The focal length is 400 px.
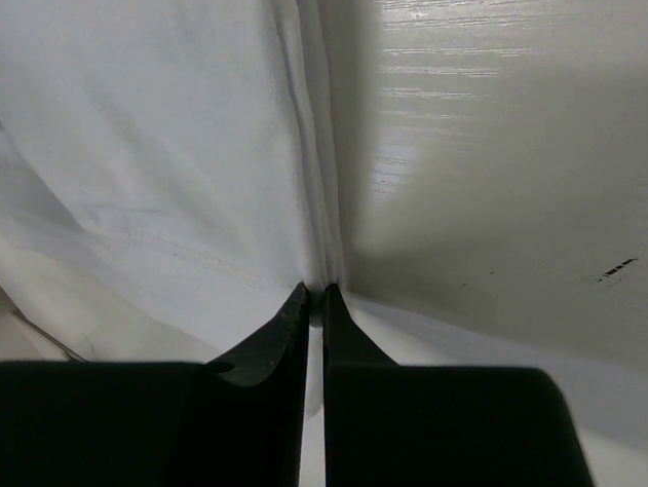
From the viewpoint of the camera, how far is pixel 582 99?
0.244 feet

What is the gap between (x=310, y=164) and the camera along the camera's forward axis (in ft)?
0.395

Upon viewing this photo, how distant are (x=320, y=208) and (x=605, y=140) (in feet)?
0.254

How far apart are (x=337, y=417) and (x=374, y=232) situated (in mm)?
96

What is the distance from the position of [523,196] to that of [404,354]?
0.081 meters

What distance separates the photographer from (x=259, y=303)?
18.5 centimetres

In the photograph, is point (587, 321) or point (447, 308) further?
point (447, 308)

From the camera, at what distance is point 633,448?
11.4 centimetres

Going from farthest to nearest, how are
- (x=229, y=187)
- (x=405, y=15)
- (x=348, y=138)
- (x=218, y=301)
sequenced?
(x=218, y=301), (x=229, y=187), (x=348, y=138), (x=405, y=15)

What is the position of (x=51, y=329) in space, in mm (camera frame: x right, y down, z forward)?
(-393, 124, 588)

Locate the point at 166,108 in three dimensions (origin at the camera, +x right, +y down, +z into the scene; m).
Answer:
(-0.056, -0.048, 0.144)

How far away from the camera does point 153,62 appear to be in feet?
0.440

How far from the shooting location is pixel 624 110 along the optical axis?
0.235 ft

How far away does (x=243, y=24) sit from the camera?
0.104 m

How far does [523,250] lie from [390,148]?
0.042 meters

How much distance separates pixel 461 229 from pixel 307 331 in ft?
0.159

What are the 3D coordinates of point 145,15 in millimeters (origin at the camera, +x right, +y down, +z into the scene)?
(-55, -70, 123)

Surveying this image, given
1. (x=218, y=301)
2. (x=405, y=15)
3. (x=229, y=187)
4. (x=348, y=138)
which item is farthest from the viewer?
(x=218, y=301)

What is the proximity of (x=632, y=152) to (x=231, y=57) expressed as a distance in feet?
0.328

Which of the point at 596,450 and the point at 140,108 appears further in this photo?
the point at 140,108

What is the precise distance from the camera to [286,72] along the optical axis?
0.350ft

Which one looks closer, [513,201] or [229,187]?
[513,201]

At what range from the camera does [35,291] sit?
493 millimetres
